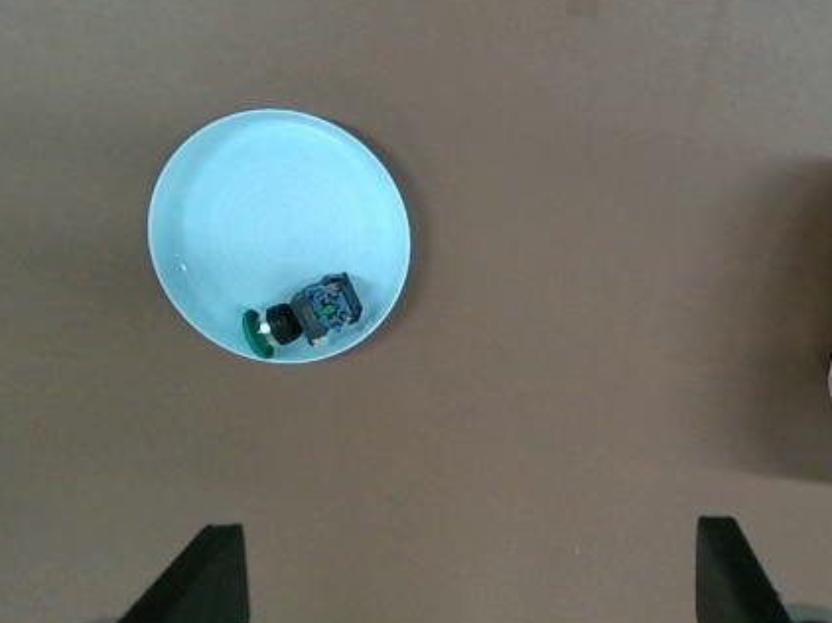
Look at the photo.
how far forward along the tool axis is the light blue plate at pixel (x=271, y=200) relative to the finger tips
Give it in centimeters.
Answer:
39.0 cm
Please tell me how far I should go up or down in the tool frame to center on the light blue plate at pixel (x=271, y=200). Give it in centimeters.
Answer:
up by 6.2 cm
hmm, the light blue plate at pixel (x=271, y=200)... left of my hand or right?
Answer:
left
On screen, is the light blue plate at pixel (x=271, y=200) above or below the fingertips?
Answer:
above
